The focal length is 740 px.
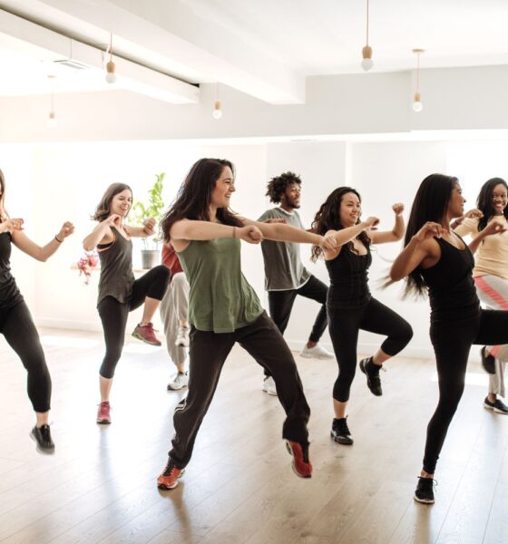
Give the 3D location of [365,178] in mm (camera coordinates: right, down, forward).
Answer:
(1078, -911, 7219)

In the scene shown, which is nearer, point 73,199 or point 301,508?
point 301,508

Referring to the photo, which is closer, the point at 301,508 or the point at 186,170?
the point at 301,508

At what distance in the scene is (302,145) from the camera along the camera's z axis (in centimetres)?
720

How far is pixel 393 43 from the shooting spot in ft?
17.9

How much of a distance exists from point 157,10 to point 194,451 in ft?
8.12

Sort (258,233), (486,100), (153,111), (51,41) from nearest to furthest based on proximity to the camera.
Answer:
(258,233) → (51,41) → (486,100) → (153,111)

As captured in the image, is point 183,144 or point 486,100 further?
point 183,144

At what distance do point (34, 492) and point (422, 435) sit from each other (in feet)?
7.32

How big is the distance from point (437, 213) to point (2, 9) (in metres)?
3.14

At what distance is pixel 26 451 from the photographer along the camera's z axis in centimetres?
400

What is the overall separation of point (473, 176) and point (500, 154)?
0.31 meters

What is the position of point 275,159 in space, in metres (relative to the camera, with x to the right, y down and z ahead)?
(0.21, -1.11, 7.32)

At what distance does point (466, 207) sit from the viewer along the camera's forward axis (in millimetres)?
7211

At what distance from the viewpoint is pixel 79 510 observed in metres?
3.18

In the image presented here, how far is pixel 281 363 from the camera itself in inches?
123

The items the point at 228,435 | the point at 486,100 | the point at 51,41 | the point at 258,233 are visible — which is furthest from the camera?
the point at 486,100

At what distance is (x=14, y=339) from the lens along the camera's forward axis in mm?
3461

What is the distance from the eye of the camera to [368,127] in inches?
261

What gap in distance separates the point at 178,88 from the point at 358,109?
1670mm

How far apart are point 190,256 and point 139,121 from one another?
4735 millimetres

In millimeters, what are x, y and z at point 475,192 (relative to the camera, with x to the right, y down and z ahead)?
(2119, -758, 7109)

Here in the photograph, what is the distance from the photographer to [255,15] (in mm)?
4789
